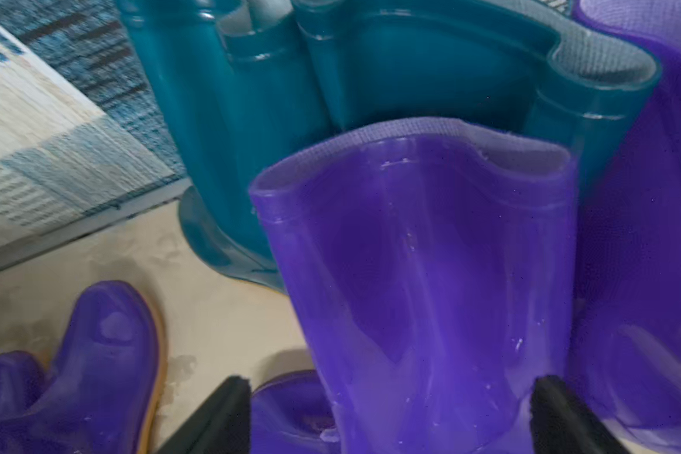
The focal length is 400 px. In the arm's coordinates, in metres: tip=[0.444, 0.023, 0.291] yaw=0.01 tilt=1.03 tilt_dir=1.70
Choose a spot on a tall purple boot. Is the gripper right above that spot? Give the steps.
Tall purple boot: pixel (418, 215)
Where the gripper would land: (449, 427)
Gap right in the picture ≈ 0.000 m
Gap up in the picture ≈ 0.079 m
Picture right, in the arm's axes = (cos(yaw), sin(yaw)) = (cos(0.01), sin(0.01)) = (1.000, 0.010)
Picture up, in the arm's axes = (-sin(yaw), cos(yaw)) = (-0.010, 1.000)
Move = gap right × picture right + gap up × picture up = 0.000 × (1.000, 0.010) + 0.079 × (-0.010, 1.000) = (-0.001, 0.079) m
Goal = tip + move = (0.444, 0.023) + (-0.001, 0.079) = (0.443, 0.102) m
Distance to move = √((-0.001)² + 0.079²) = 0.079 m
Lined up (within 0.02 m)? 0.079 ≥ 0.02, so no
